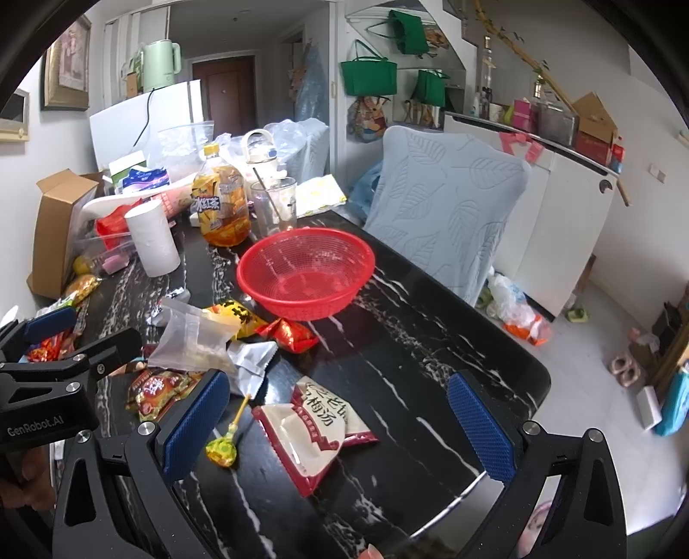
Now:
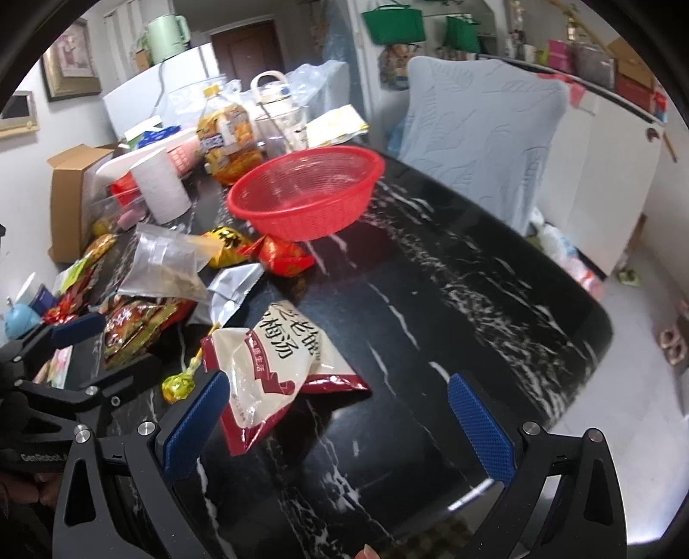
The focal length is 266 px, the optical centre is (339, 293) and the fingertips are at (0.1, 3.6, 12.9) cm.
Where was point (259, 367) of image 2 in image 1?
[313, 434]
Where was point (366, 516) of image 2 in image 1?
[389, 524]
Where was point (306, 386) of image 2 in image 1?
[344, 442]
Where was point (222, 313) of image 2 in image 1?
[250, 385]
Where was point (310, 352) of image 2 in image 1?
[344, 419]
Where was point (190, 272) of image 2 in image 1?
[220, 351]
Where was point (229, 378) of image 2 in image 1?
[287, 442]
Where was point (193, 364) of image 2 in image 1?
[232, 429]
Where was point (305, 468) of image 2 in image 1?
[341, 499]
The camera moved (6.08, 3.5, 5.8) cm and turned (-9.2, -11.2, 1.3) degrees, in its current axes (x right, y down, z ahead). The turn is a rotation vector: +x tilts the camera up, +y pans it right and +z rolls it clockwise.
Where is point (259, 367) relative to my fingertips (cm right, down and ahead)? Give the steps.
Match in image 1: (313, 434)
Lens distortion: noticeable, but triangulation still works here
Corrected for the turn = (313, 434) rotated by (9.2, 11.2, -1.3) degrees = (368, 383)
Shift in x = 368 - 259 = 109 px
Pixels from centre = 368 - 339 = 29 px
Depth = (focal length * move right - pixels from centre * move ahead) / shift = (266 * 6.08 - 29 * 5.8) / 109 = (1617.28 - 168.2) / 109 = 1449.08 / 109 = 13.3 cm
Right of the camera ~ -4.2 cm
Down from the camera ~ 3.9 cm
Offset = (right, down, depth) - fingertips = (-4.2, 3.9, 13.3) - (0.1, 3.6, 12.9) = (-4.3, 0.3, 0.4) cm
Is that point where the fingertips would close? maybe
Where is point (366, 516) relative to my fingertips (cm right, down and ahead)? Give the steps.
Match in image 1: (389, 524)
Lens distortion: too large to triangulate
Depth ~ 11.1 cm
Right of the camera ~ 1.5 cm
Down from the camera ~ 12.7 cm
Offset = (right, down, depth) - fingertips = (1.5, 12.7, 11.1) - (0.1, 3.6, 12.9) = (1.4, 9.1, -1.8) cm
Is that point where the fingertips would close? no
